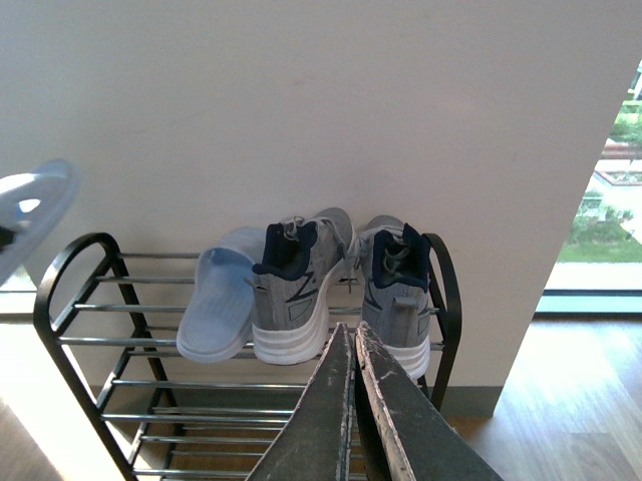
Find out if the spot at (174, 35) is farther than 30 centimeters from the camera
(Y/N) Y
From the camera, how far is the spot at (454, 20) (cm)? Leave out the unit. 45.2
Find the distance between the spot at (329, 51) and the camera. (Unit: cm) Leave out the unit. 47.6
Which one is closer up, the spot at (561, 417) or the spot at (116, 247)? spot at (116, 247)
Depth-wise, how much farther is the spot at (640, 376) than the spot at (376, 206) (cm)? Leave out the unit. 47.3
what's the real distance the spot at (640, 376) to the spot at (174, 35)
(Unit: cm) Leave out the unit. 134.2
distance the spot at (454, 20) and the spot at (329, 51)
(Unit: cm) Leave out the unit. 14.7
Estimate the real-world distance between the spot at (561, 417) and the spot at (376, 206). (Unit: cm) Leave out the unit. 78.4
